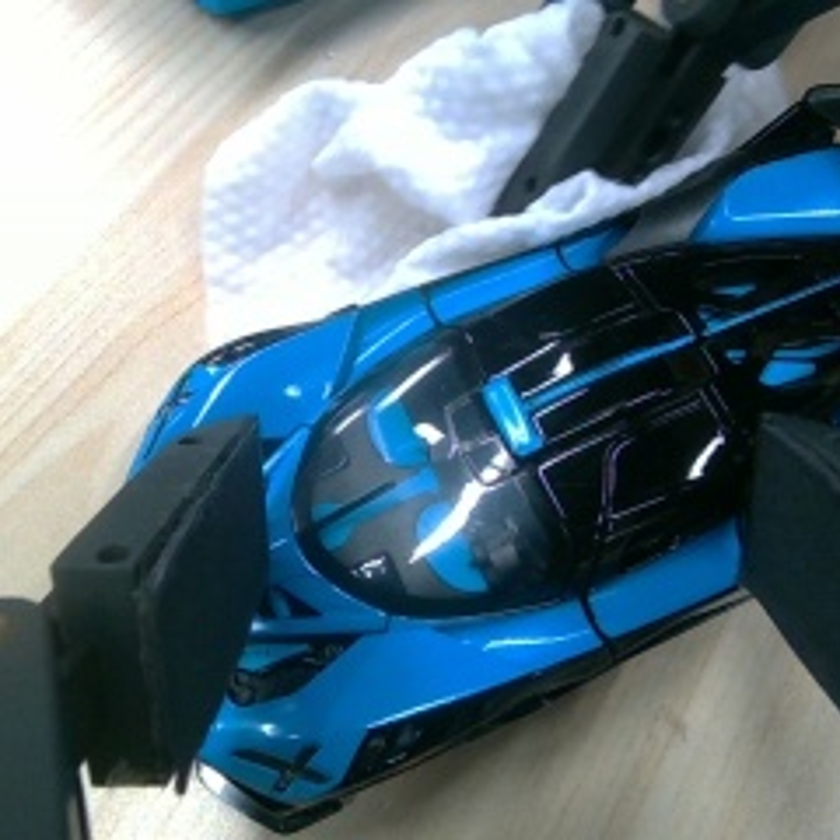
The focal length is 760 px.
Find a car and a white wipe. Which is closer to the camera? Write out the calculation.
Car: pixel (509, 414), depth: about 10.3 cm
White wipe: pixel (355, 183), depth: about 13.4 cm
Compare the depths: 10.3 < 13.4
Closer: car
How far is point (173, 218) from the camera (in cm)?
15.8
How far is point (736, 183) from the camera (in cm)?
11.7
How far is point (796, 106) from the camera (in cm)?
12.5
